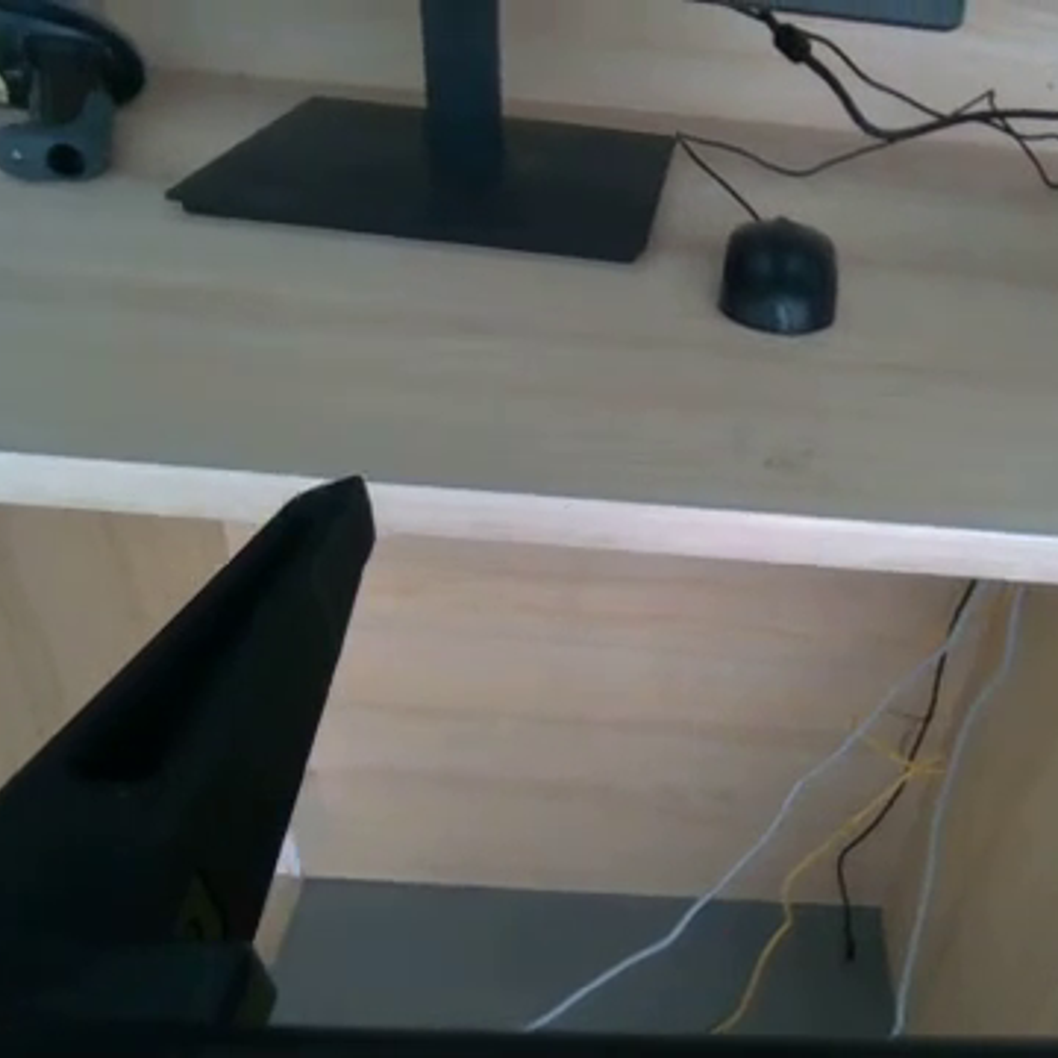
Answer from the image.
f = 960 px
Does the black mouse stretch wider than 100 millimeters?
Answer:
No
